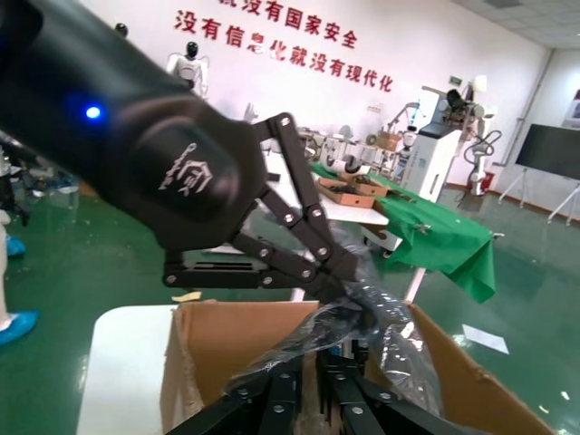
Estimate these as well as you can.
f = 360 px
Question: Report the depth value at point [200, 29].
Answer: About 5.09 m

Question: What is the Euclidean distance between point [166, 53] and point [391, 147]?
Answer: About 3.74 m

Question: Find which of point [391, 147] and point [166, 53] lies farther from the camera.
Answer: Point [391, 147]

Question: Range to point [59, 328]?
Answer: About 1.58 m

